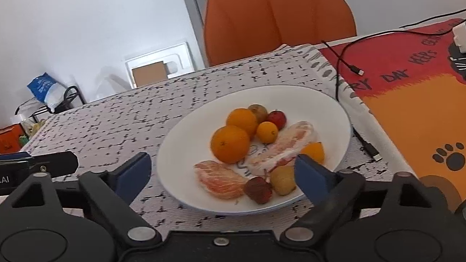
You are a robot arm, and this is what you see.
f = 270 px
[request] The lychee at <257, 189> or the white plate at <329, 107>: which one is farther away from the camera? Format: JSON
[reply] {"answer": "white plate"}
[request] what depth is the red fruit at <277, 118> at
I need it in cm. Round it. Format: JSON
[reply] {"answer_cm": 31}
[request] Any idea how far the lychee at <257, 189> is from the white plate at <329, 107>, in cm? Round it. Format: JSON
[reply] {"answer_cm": 13}
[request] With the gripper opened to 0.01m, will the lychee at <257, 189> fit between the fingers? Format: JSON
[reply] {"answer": false}
